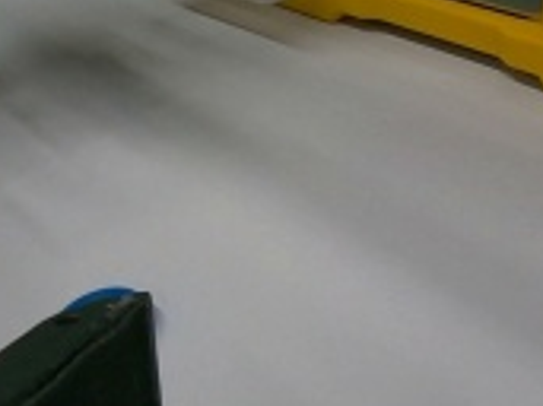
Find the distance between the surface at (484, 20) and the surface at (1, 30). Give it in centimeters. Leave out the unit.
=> 29.6
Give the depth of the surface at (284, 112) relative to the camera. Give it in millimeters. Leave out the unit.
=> 317
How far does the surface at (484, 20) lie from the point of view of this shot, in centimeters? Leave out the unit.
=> 30.0
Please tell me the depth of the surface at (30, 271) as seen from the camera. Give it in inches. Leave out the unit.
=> 10.4
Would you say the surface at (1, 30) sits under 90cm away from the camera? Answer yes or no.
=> yes
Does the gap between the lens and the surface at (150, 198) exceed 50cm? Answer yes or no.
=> no
